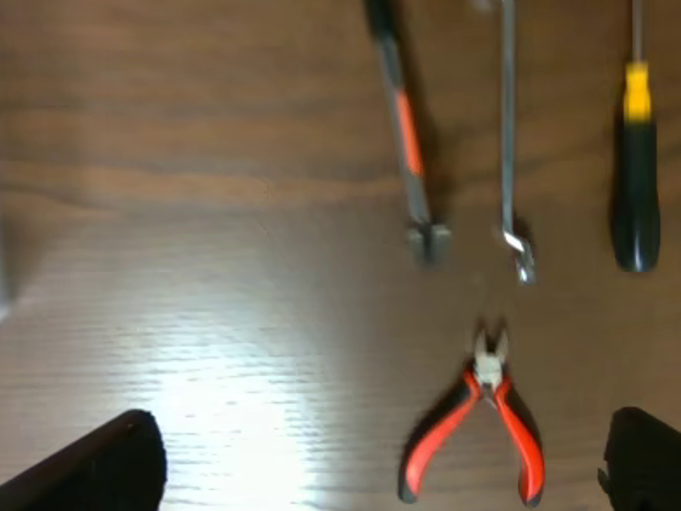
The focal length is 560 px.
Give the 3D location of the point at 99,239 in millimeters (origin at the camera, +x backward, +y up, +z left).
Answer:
(-283, 8, 118)

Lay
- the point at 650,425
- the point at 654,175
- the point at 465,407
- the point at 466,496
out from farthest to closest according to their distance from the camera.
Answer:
the point at 466,496 → the point at 465,407 → the point at 654,175 → the point at 650,425

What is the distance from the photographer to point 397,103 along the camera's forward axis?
0.848ft

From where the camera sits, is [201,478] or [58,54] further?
[201,478]

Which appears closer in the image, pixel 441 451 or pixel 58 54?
pixel 58 54

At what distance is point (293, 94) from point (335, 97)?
0.77 inches

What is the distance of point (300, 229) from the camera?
0.282m

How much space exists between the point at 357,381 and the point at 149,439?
21.6cm

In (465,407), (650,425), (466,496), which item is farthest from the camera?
(466,496)

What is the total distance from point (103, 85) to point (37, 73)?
30 millimetres

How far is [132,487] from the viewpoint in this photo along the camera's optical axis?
0.087 metres

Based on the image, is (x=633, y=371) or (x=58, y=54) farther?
(x=633, y=371)

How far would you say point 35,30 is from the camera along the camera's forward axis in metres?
0.259

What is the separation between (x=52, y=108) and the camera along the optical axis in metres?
0.268

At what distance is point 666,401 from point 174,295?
0.275m

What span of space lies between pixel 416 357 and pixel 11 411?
21.5 cm

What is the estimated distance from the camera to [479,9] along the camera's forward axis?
0.841ft

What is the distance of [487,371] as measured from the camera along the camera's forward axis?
291 millimetres

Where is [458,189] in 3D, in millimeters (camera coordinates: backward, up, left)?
(-277, 33, -59)

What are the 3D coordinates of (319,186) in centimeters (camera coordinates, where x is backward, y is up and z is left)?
(-27.6, 3.4, 1.0)

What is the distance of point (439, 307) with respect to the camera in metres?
0.292

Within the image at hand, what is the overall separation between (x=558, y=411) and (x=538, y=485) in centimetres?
4.4

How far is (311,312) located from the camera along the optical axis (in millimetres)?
292
